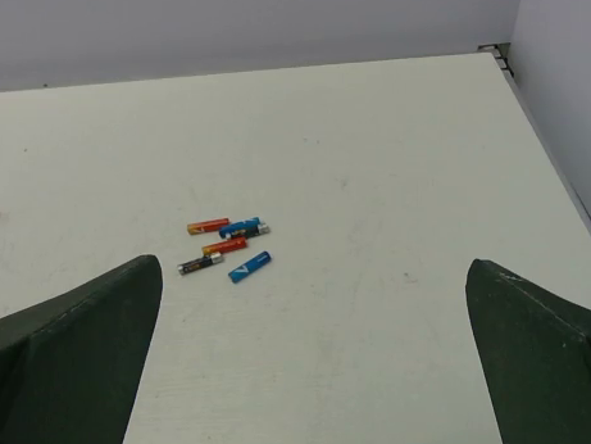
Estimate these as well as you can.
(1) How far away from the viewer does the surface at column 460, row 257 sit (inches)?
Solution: It's roughly 18.4 in from the lens.
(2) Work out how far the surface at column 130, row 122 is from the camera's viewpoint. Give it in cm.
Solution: About 66.0 cm.
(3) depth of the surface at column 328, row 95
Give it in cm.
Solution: About 65.9 cm.
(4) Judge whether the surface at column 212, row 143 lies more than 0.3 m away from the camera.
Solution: Yes.
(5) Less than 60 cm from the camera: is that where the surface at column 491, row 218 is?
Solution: Yes.
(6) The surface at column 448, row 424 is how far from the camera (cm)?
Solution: Roughly 37.2 cm.
